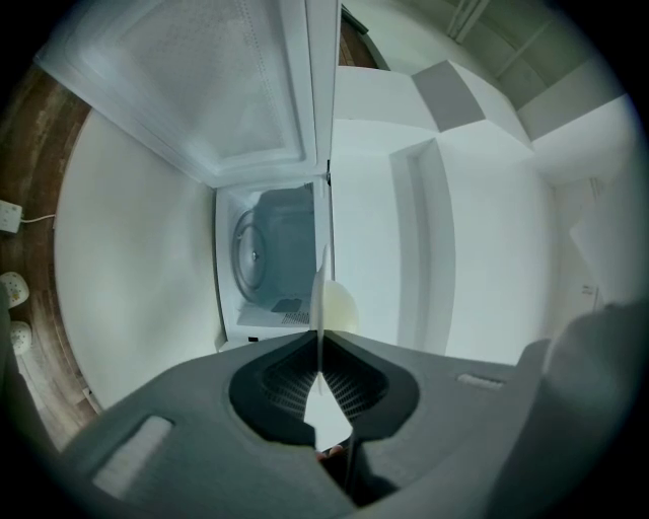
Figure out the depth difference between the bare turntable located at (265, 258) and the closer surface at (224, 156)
roughly 27.7 cm
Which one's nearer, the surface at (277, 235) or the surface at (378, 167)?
the surface at (277, 235)
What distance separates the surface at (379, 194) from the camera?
roughly 61.4 cm
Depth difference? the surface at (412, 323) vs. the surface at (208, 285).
roughly 36.0 cm
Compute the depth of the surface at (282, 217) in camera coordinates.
roughly 52.6 cm
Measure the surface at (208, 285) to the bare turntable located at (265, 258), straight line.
roughly 21.3 cm
